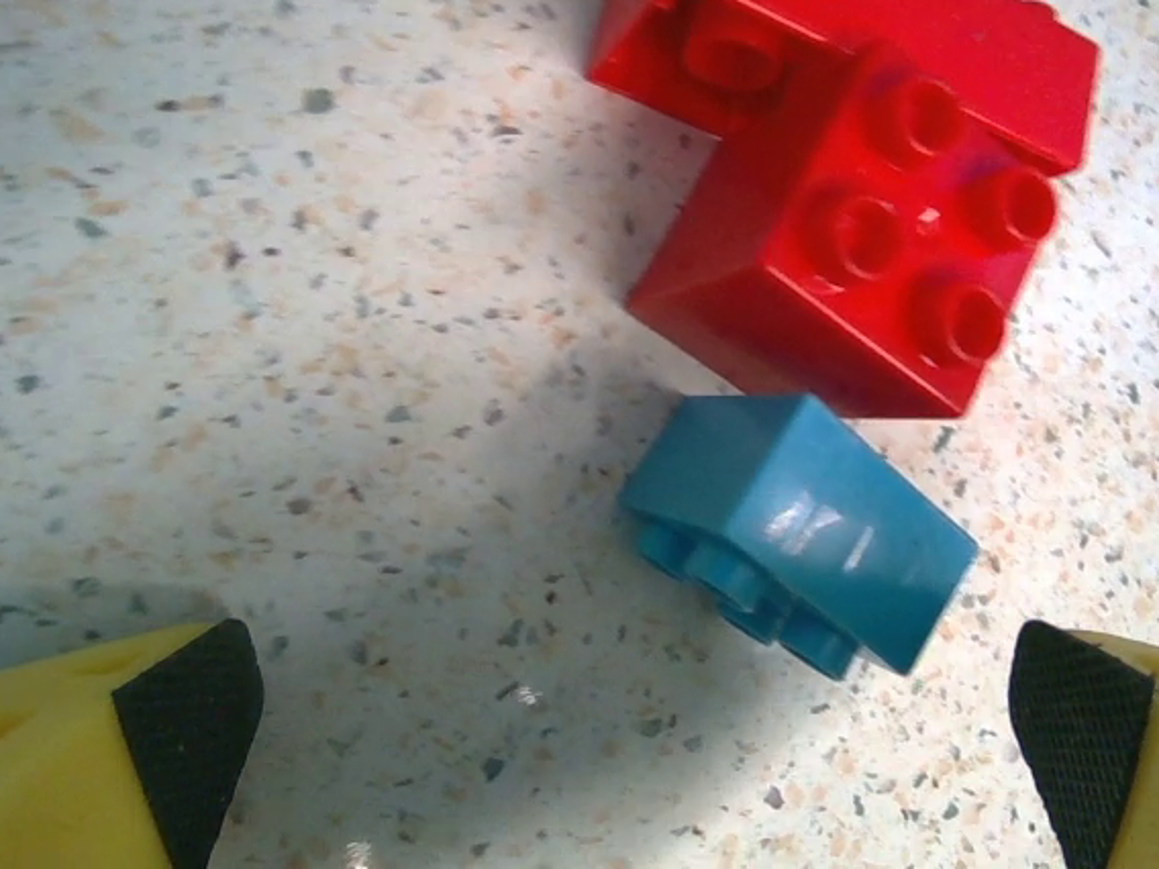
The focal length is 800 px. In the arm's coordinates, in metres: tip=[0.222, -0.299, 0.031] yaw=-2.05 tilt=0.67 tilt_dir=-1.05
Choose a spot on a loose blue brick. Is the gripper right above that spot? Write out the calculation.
Loose blue brick: pixel (798, 535)
Going straight down, the gripper lands at: (579, 631)
Gap right in the picture ≈ 0.015 m
Gap up in the picture ≈ 0.016 m
Picture right, in the arm's axes = (cos(yaw), sin(yaw)) = (cos(-2.05), sin(-2.05)) = (-0.461, -0.887)
Picture up, in the arm's axes = (-sin(yaw), cos(yaw)) = (0.887, -0.461)
Move = gap right × picture right + gap up × picture up = 0.015 × (-0.461, -0.887) + 0.016 × (0.887, -0.461) = (0.007, -0.021) m
New position = tip + move = (0.222, -0.299) + (0.007, -0.021) = (0.229, -0.320) m
Distance to move = √(0.007² + (-0.021)²) = 0.022 m
Lined up (within 0.02 m)? 0.022 ≥ 0.02, so no
